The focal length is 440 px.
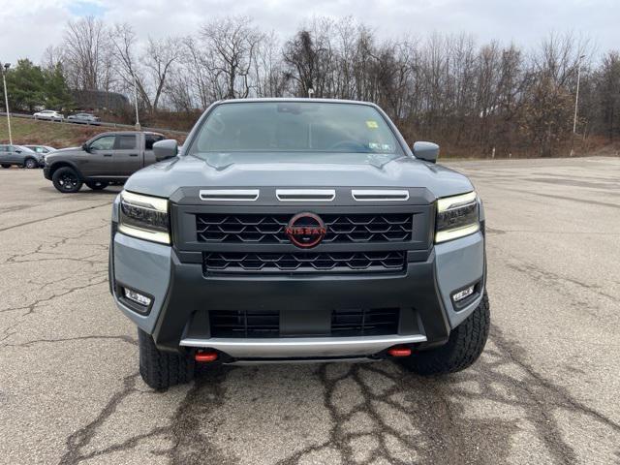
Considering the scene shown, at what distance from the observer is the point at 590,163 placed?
33.8 metres

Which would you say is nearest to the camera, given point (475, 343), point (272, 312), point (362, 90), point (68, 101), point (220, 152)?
point (272, 312)

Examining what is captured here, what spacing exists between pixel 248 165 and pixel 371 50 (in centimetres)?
5698

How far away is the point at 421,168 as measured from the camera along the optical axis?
2.51 m

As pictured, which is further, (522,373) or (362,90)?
(362,90)

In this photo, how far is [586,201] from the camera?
11516 millimetres

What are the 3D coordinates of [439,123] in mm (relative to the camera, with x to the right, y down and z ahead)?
(15994, -13478, 54281)

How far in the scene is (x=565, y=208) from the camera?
33.7 ft

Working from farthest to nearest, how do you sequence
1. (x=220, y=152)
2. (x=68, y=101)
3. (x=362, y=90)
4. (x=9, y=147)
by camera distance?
1. (x=68, y=101)
2. (x=362, y=90)
3. (x=9, y=147)
4. (x=220, y=152)

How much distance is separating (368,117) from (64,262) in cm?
423

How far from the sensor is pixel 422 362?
8.71 ft

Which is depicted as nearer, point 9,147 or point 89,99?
point 9,147

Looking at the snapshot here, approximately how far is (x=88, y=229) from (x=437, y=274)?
23.6 ft

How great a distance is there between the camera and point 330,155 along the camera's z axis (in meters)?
2.86

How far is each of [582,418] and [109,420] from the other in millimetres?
2499

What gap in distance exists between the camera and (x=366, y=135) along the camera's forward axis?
3.45 metres

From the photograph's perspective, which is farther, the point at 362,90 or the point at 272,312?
the point at 362,90

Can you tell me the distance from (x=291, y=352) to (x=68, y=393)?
151cm

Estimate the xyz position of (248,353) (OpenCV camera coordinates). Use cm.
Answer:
(-28, 55, 199)

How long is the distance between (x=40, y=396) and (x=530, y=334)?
11.1 feet

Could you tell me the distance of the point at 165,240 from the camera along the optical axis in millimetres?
2010

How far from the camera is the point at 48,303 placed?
13.3ft

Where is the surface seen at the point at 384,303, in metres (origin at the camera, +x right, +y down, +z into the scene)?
(0.33, 0.32, 1.97)
